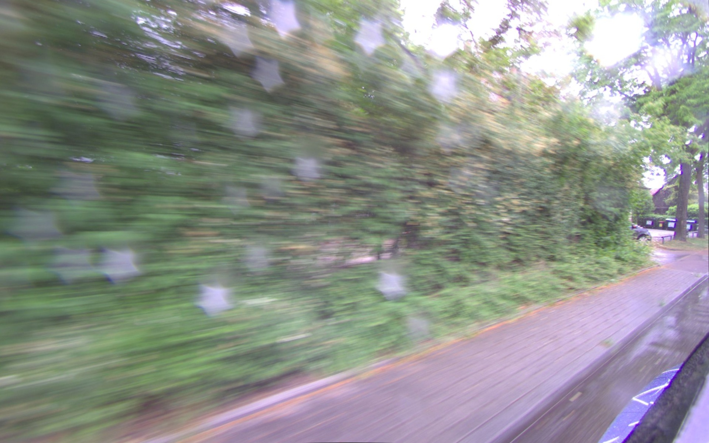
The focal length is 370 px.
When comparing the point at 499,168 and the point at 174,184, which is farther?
the point at 499,168

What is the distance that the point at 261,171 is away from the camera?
3192mm

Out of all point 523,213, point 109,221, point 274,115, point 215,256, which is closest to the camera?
point 109,221

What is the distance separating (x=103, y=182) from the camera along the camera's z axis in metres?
2.42

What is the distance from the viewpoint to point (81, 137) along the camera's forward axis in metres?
2.35

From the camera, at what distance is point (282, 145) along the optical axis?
3.17 meters

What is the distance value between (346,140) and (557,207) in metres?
6.08

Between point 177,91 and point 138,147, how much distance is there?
1.53ft

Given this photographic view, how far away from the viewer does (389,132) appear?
4.38 meters

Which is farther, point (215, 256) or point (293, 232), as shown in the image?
point (293, 232)

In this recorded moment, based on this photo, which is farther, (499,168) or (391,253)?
(499,168)

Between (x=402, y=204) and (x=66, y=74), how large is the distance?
3.35 metres

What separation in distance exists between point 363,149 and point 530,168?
13.0 feet

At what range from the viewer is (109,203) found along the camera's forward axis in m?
2.48

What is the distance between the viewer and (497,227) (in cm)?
585

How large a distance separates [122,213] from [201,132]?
2.56ft

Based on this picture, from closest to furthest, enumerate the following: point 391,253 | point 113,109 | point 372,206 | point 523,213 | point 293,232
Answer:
point 113,109
point 293,232
point 372,206
point 391,253
point 523,213

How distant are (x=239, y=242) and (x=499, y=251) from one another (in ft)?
15.3

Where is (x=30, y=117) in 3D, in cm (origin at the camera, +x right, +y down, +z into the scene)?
(-184, -55, 211)

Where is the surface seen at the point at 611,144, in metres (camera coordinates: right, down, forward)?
(5.91, -1.59, 8.28)

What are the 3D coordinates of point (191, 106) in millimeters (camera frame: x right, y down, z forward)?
(-1123, -754, 2603)

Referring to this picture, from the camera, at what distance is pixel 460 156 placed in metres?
5.10

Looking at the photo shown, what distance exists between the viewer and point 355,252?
4.22 m
